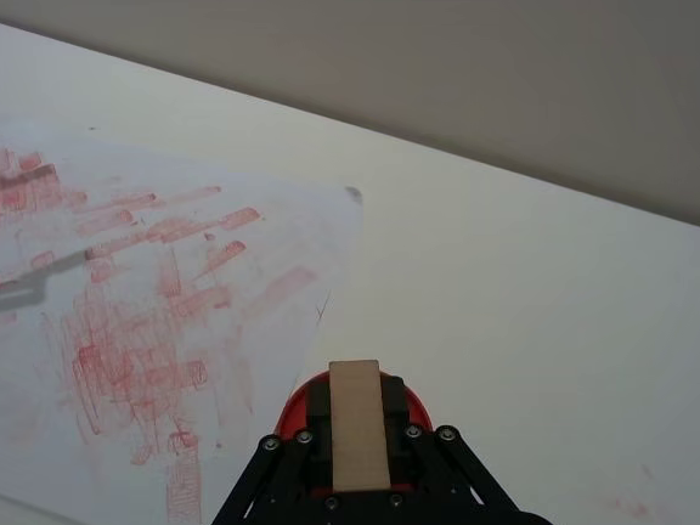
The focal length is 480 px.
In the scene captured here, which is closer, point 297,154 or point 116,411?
point 116,411

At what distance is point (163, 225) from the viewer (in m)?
0.28

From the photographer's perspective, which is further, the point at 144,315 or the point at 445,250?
the point at 445,250

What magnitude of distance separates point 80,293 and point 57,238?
4.5 cm

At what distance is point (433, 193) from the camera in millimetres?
304

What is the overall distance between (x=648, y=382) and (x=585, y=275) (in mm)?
64

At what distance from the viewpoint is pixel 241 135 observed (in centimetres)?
33.4

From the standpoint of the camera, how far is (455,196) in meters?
0.30

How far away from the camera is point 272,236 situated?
0.906 ft

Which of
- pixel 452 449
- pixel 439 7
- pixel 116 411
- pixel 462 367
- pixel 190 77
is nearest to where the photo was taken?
pixel 452 449

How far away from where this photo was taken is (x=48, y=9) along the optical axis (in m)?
0.40

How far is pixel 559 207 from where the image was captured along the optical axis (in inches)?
11.66

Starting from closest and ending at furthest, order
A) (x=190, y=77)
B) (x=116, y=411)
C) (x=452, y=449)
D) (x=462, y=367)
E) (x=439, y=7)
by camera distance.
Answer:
(x=452, y=449)
(x=116, y=411)
(x=462, y=367)
(x=439, y=7)
(x=190, y=77)

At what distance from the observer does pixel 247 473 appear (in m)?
0.13

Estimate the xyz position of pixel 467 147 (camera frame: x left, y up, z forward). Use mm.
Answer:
(-80, 78, 328)

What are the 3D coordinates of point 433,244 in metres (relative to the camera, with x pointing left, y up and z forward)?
(-0.048, 0.010, 0.280)

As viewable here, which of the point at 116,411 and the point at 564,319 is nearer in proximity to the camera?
the point at 116,411

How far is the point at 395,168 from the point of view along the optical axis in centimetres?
31.8

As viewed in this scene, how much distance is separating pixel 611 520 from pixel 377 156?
0.779 feet

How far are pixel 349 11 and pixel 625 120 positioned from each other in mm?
173

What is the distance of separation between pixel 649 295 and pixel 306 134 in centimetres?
23.4

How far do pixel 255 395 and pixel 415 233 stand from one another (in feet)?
0.43

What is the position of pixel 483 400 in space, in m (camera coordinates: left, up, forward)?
(-0.062, -0.064, 0.222)
